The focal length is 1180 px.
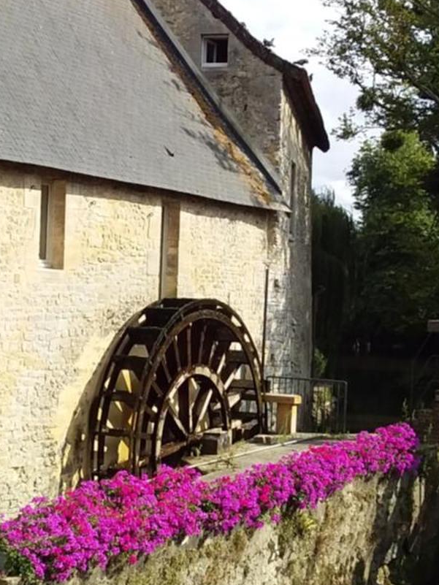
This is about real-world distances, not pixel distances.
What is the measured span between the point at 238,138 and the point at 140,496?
8.93 metres

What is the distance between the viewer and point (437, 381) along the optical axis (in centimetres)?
1494

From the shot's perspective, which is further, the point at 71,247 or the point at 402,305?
the point at 402,305

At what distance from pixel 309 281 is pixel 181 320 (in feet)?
19.4

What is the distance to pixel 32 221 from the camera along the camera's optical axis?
38.6 feet

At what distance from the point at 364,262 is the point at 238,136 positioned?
23.1ft

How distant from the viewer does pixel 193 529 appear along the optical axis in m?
9.53

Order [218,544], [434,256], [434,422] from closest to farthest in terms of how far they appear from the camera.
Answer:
[218,544] → [434,422] → [434,256]

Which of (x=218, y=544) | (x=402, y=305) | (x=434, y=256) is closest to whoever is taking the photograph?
(x=218, y=544)

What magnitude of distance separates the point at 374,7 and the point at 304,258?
13.0 feet

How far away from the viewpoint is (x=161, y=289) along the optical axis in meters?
14.2

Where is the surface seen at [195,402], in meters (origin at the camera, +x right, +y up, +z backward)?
(-0.29, -1.31, -14.11)

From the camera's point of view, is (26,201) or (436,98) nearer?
(26,201)

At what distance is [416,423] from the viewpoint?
45.6 ft

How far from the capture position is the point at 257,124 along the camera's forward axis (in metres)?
17.6

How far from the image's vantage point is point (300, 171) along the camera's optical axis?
1873 centimetres

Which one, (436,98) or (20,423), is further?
(436,98)

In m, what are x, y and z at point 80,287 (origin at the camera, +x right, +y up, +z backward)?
(-1.48, 0.06, -12.58)

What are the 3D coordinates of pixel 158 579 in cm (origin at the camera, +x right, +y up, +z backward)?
(-48, -221, -916)

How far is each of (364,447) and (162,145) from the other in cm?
479

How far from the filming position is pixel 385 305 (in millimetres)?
23168

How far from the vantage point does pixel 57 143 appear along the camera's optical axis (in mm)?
12270

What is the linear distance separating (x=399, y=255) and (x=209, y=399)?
10.3m
